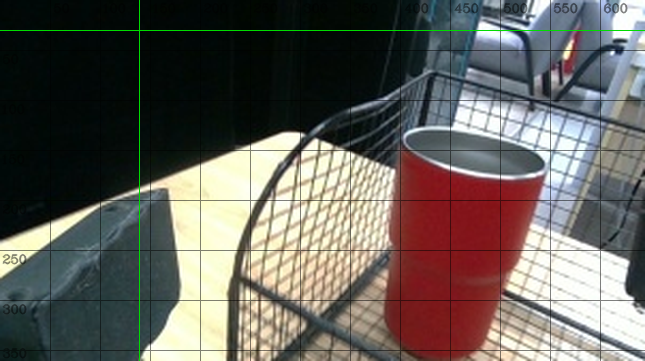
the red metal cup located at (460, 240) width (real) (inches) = 2.9
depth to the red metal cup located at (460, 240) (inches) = 9.8
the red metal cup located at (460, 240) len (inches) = 5.9
